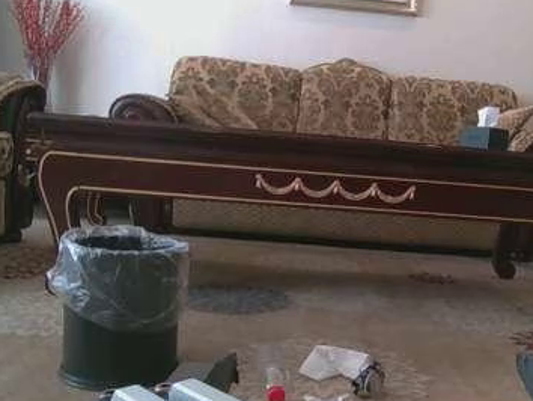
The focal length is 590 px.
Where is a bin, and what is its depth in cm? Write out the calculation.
Position in the image: (118, 305)
Opposite edges: (63, 308), (182, 308)
Apparent size = 182 - 63 = 119 px
Physical size ≈ 21.1 cm
Distance from the camera = focal length × physical size / apparent size = 590 × 21.1 / 119 = 104.6 cm
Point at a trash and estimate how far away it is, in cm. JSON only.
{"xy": [331, 361], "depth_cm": 122.6}
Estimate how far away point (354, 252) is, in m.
2.79
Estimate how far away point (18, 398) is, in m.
1.01
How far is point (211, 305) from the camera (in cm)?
169.2
